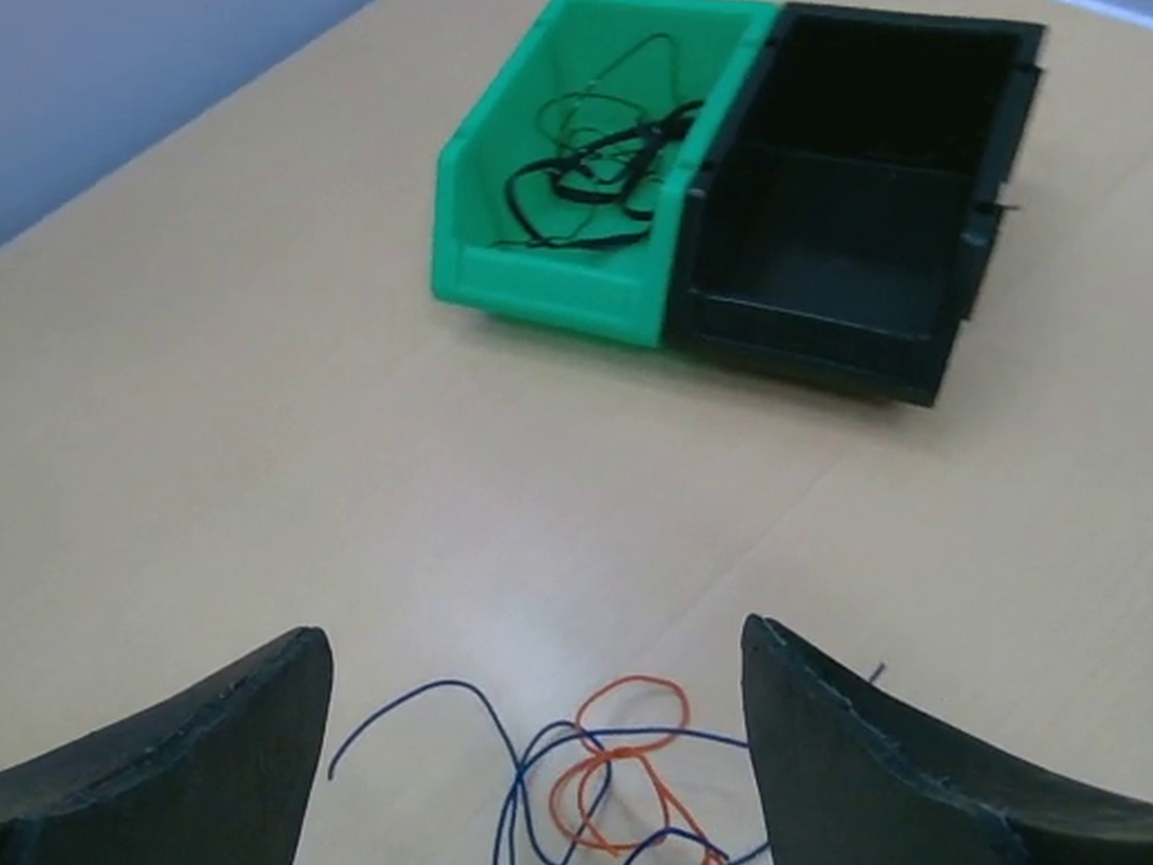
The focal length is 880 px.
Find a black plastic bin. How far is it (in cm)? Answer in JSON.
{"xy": [844, 195], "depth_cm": 45.6}
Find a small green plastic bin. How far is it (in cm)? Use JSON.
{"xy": [612, 290], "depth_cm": 40.0}
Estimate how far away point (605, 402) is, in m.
0.418
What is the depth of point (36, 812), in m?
0.072
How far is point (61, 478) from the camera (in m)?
0.455
